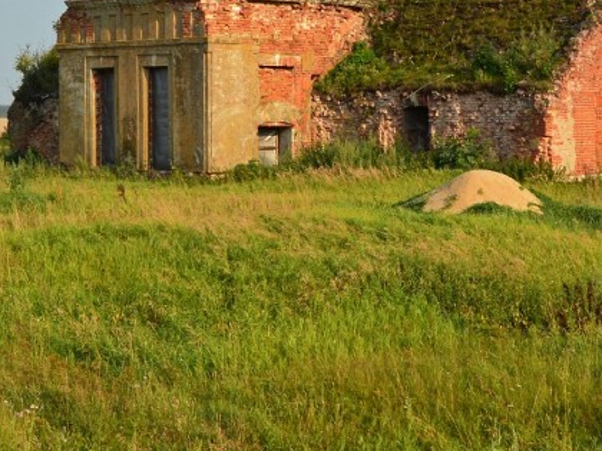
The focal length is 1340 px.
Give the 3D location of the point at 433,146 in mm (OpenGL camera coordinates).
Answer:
(2472, 1466, -24850)

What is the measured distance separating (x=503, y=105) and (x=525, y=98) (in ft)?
1.66

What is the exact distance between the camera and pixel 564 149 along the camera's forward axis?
23.5m

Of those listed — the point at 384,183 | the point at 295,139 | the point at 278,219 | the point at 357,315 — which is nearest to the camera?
the point at 357,315

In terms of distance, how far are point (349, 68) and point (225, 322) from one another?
1549cm

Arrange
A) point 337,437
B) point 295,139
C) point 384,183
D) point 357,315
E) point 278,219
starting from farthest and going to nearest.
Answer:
point 295,139
point 384,183
point 278,219
point 357,315
point 337,437

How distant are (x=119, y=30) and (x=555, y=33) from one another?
888 cm

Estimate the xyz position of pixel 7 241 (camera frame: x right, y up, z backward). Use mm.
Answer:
(-3170, -153, -14962)

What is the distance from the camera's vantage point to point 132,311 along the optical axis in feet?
41.8

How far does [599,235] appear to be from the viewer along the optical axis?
51.6 feet

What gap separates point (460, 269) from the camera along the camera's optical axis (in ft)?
43.2

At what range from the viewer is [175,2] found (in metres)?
25.6

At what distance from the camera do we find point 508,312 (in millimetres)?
12234

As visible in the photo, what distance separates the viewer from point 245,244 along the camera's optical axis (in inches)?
574

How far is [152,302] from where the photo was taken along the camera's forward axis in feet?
42.3

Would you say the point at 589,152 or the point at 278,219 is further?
the point at 589,152

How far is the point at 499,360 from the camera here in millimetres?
10680

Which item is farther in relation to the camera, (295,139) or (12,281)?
(295,139)

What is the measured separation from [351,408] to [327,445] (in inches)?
27.2

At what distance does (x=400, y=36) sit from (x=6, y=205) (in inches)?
417

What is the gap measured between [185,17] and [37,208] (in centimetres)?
776

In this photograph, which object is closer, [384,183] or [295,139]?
[384,183]

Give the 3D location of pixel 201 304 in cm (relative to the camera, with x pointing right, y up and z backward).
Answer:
(-92, -73, -1282)
